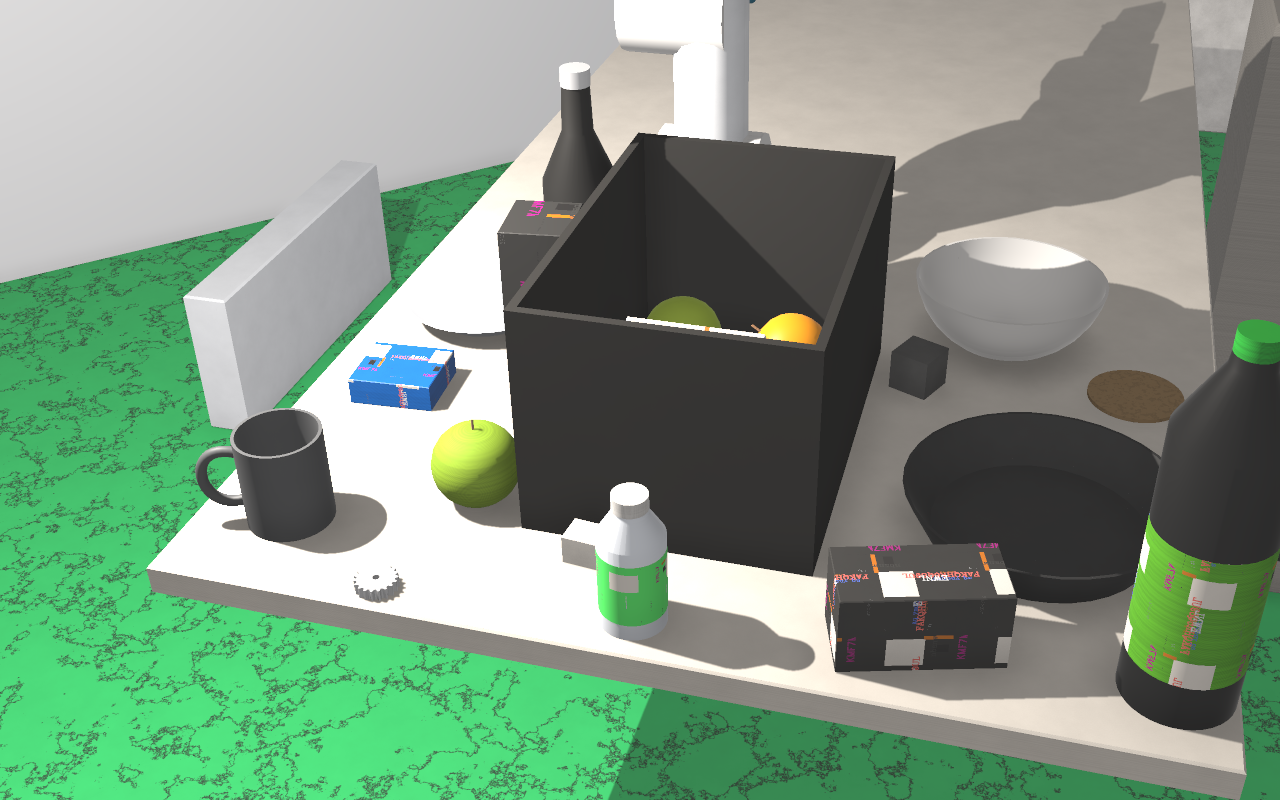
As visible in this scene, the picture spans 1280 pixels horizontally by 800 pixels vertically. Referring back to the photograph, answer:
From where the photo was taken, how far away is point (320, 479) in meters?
1.257

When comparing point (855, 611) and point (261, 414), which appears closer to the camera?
point (855, 611)

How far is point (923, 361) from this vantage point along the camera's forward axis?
141.7 cm

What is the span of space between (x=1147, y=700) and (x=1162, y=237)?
0.822m

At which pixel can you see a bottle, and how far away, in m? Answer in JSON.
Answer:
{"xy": [1208, 543], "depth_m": 0.966}

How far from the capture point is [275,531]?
4.131 ft

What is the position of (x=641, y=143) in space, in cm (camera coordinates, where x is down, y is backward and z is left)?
(-25.7, -144.7, -0.2)

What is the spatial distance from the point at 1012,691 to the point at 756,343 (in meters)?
0.327

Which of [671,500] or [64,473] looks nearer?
[671,500]

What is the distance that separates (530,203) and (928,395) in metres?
0.437

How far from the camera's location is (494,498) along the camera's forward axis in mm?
1274

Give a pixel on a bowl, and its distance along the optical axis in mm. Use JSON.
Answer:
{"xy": [1010, 295], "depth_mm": 1571}

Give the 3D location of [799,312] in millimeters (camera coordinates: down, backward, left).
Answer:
(-91, -1508, -167)

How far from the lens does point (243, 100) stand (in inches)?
135.44

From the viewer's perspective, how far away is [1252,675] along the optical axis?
2182mm

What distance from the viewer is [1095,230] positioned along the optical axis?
1.741 m

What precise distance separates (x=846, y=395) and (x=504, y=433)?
11.98 inches

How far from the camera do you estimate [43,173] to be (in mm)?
3289

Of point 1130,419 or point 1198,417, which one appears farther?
point 1130,419
